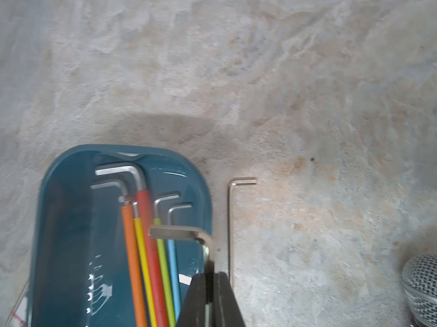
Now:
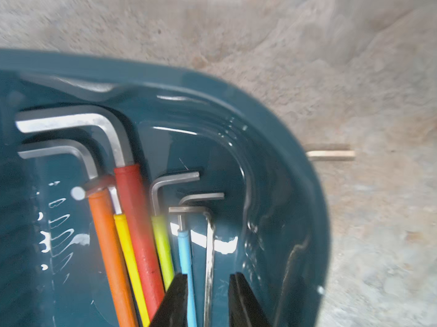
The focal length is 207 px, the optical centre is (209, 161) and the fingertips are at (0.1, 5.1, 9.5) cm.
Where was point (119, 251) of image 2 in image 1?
[135, 239]
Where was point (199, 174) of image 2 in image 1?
[178, 195]
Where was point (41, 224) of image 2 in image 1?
[94, 226]
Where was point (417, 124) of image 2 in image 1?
[285, 166]
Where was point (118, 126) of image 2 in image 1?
[140, 171]
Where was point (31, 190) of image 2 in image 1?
[93, 206]
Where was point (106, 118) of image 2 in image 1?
[134, 168]
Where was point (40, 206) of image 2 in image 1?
[95, 216]
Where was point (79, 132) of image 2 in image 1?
[120, 175]
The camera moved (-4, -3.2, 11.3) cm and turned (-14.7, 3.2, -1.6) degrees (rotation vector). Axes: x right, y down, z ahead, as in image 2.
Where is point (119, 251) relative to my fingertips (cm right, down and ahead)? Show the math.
In image 1: (135, 239)
Lens distortion: small
With the camera's turn undone = (135, 239) rotated by (14.7, -3.2, 1.6) degrees = (125, 181)
Shift in y = 181 − 251 = -70 px
Pixels from centre = 181 − 161 = 20 px
Depth = (focal length × move down − pixels from centre × move ahead) ÷ shift = (207 × (-3.2) − 20 × 11.3) ÷ (-70) = (-662.4 − 226) ÷ (-70) = -888.4 ÷ (-70) = 12.7 cm
Right of the camera ≈ -5.5 cm
Down from the camera ≈ 5.2 cm
Offset = (right, down, depth) − fingertips = (-5.5, 5.2, 12.7) − (0.1, 5.1, 9.5) = (-5.6, 0.1, 3.2) cm
If I closed now, would that point be between the fingertips? no
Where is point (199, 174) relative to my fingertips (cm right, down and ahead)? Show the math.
In image 1: (178, 195)
Lens distortion: small, but non-square pixels can throw off triangulation
Depth ≈ 12.3 cm
Right of the camera = (x − centre x) × depth ÷ focal length = (199 − 209) × 12.3 ÷ 207 = -0.6 cm
Down from the camera = (y − centre y) × depth ÷ focal length = (174 − 161) × 12.3 ÷ 207 = 0.8 cm
Offset = (right, down, depth) − fingertips = (-0.6, 0.8, 12.3) − (0.1, 5.1, 9.5) = (-0.7, -4.3, 2.8) cm
If I closed now, would that point be between the fingertips? no
